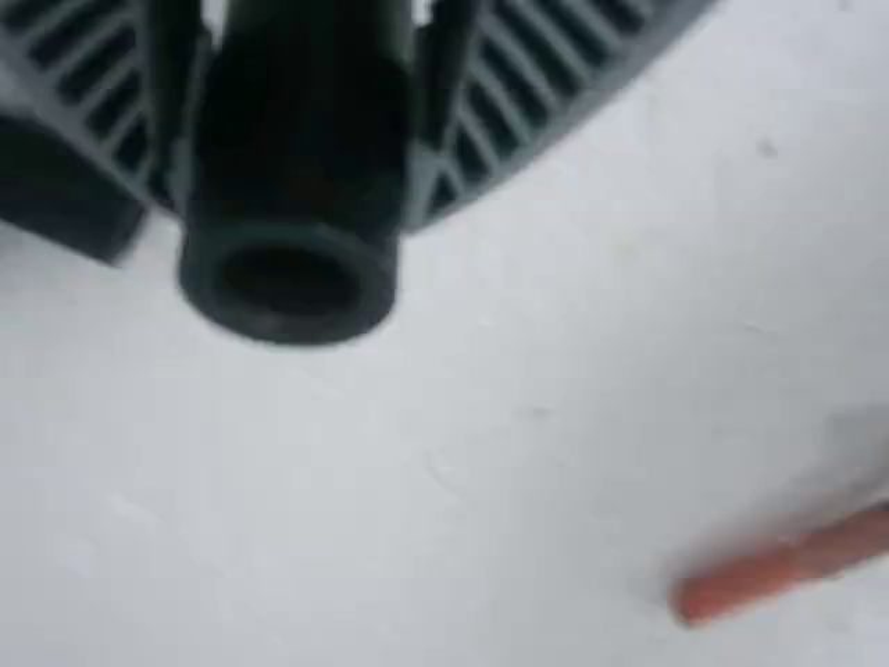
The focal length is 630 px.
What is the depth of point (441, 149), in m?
0.11
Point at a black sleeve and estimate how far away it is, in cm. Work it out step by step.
Location: (295, 195)
Edge pixels: (195, 155), (407, 179)
Span in the image = √((407 − 195)² + (179 − 155)²) = 213 px
Physical span ≈ 3.7 cm
Distance from the camera = focal length × physical span / span in the image = 630 × 3.7 / 213 = 10.9 cm
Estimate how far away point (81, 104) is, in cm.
9.8
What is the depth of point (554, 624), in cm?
20.2
